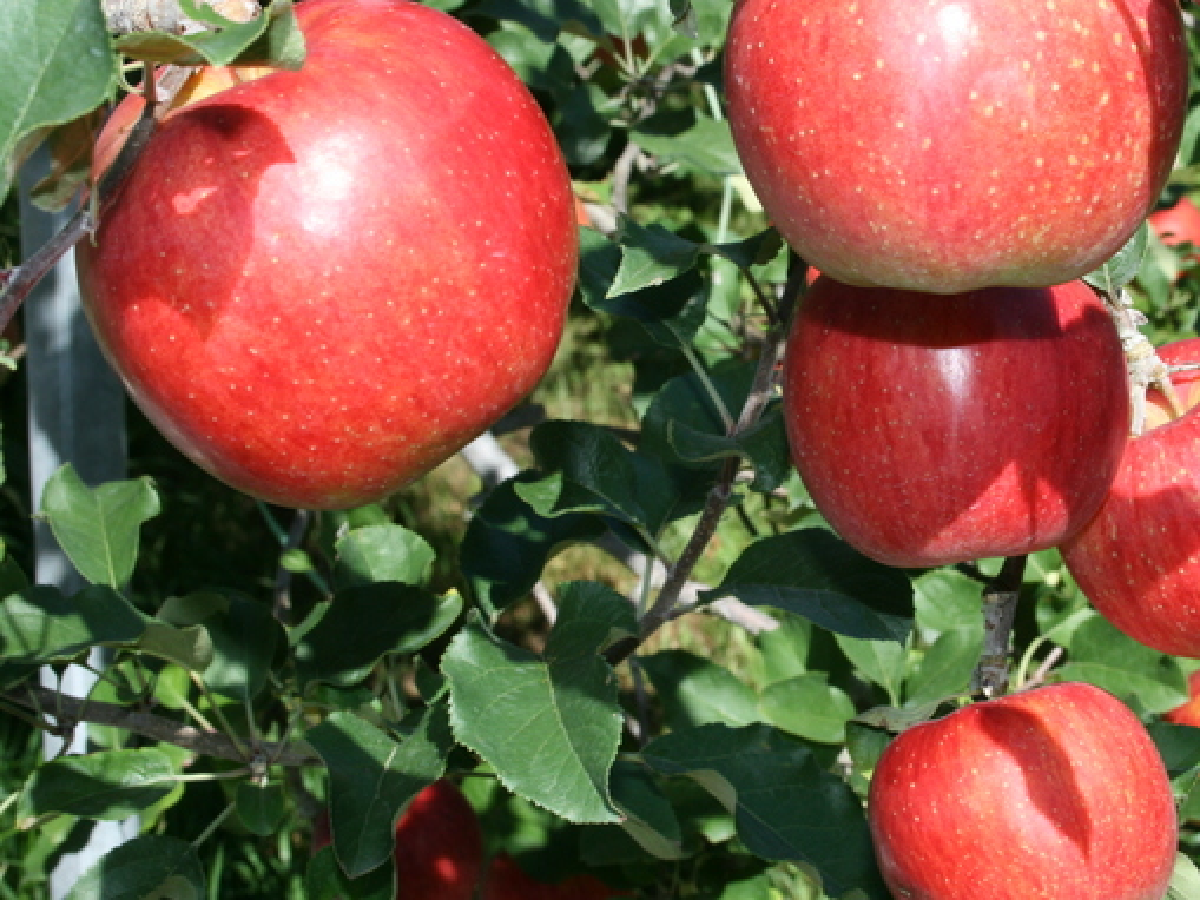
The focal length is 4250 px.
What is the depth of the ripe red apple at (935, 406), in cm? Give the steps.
Opposite edges: (784, 419), (1128, 419)
Real span ≈ 6.5 cm
Span in the image = 1128 - 784 = 344 px
Distance = focal length × real span / span in the image = 4250 × 6.5 / 344 = 80.3 cm
